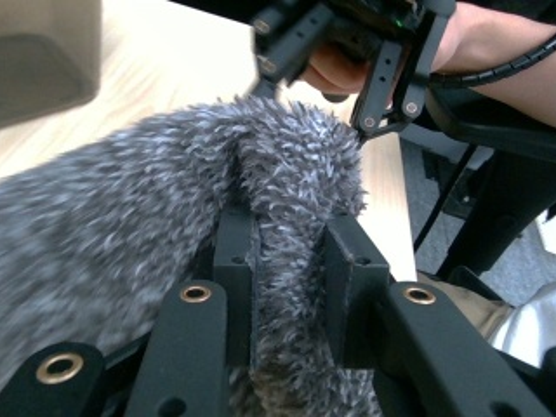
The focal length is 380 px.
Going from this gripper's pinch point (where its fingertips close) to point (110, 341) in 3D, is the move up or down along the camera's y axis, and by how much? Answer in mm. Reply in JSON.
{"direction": "down", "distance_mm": 24}

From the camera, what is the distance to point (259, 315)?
0.09 meters

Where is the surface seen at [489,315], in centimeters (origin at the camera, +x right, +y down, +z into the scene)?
(21.2, 10.8, 39.4)

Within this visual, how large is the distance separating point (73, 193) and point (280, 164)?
5.2cm

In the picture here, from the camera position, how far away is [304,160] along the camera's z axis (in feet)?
0.32

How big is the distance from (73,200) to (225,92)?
296mm

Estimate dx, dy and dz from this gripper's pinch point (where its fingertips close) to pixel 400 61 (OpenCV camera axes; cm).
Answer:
(6.1, -8.2, 8.2)

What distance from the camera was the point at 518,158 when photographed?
415mm

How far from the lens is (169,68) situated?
0.37 meters

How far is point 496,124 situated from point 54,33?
14.50 inches

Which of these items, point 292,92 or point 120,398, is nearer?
point 120,398

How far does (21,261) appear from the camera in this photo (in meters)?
0.09

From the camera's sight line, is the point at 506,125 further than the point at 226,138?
Yes

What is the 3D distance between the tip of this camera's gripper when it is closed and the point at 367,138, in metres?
0.10

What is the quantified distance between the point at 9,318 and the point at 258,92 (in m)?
0.14

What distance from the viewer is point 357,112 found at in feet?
0.62

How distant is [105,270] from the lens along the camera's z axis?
0.290ft

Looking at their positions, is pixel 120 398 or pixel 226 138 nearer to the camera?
pixel 120 398

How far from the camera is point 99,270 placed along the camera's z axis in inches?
3.47

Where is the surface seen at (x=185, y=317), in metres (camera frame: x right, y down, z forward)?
(-0.016, 0.018, 0.063)

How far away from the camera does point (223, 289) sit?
0.07 metres

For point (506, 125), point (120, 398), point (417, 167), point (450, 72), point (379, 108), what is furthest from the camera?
point (417, 167)

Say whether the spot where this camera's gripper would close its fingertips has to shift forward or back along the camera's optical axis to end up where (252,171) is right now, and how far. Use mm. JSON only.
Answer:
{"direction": "back", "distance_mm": 18}

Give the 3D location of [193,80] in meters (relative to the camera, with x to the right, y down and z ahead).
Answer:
(-0.083, -0.125, 0.364)

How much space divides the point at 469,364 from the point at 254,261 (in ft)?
0.14

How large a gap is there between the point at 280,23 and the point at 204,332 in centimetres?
17.5

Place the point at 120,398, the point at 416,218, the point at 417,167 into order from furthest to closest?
the point at 417,167 → the point at 416,218 → the point at 120,398
